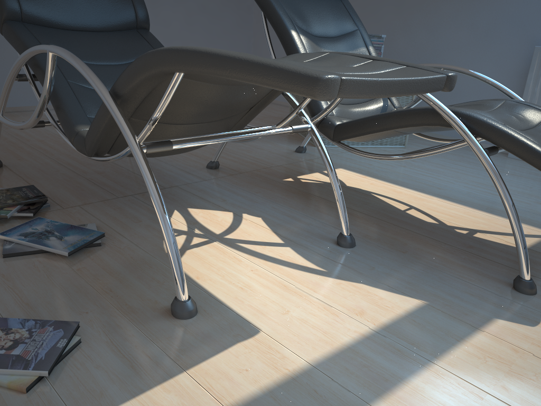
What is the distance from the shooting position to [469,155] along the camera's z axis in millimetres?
3498

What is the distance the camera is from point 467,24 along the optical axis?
12.0 feet

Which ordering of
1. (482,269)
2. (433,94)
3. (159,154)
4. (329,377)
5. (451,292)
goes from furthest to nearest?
(433,94) > (159,154) > (482,269) > (451,292) > (329,377)

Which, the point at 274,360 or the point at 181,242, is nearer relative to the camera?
the point at 274,360

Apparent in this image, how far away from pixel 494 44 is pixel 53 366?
12.1 feet

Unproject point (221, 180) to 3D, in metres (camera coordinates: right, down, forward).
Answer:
(-0.26, -0.12, 2.52)

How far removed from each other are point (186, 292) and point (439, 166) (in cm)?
231

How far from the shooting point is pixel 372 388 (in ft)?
3.59

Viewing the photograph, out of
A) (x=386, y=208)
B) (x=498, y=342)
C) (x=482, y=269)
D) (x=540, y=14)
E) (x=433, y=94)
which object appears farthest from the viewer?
(x=433, y=94)

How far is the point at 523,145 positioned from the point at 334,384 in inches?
40.6

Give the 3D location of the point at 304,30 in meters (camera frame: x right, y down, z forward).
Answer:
(0.17, -0.86, 2.32)

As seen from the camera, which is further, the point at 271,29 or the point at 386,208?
the point at 271,29

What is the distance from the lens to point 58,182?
2300 mm

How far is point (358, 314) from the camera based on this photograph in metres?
1.38

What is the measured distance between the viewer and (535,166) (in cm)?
155

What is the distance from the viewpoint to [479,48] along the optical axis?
3.64 meters

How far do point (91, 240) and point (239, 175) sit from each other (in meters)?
1.10

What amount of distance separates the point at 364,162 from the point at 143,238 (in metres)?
1.77

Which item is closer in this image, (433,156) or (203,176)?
(203,176)

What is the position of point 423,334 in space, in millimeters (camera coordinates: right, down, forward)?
(428, 368, 1312)

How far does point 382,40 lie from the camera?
3409 millimetres

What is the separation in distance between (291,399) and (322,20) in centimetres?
201

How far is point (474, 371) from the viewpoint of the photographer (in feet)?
3.86
